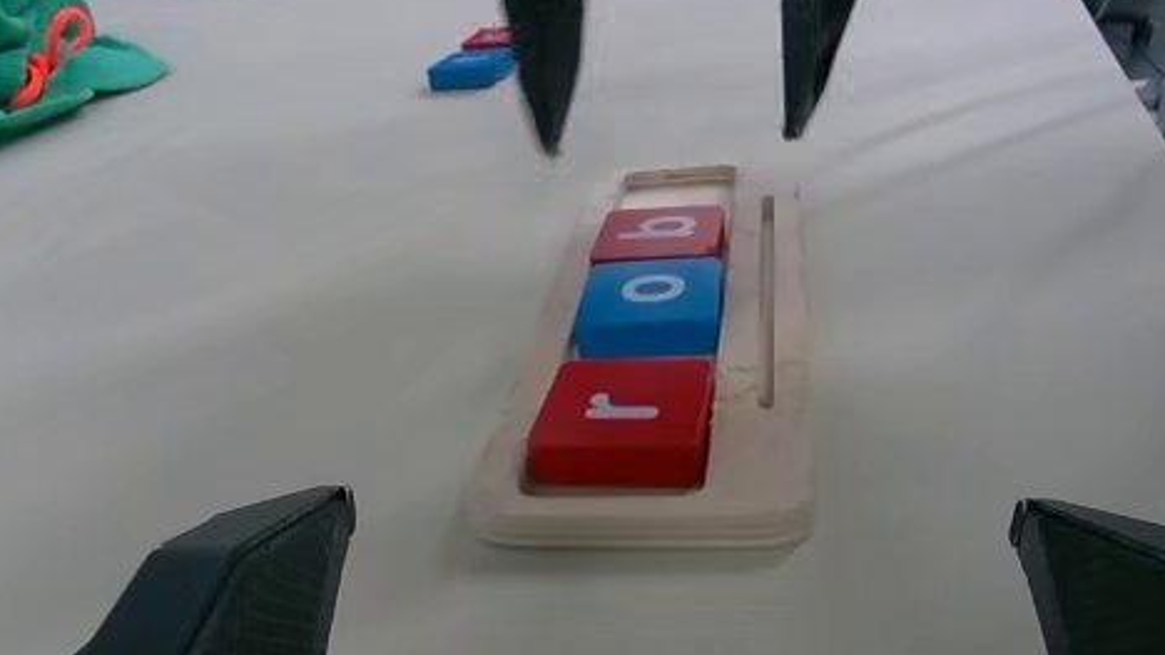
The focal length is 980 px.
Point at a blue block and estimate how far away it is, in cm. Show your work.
Pixel: (645, 310)
Edges: (578, 308), (720, 308)
Apparent size = 720 - 578 = 142 px
True size ≈ 3.1 cm
Depth = focal length * true size / apparent size = 980 * 3.1 / 142 = 21.4 cm
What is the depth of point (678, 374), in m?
0.187
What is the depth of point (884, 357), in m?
0.206
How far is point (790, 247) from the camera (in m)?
0.235
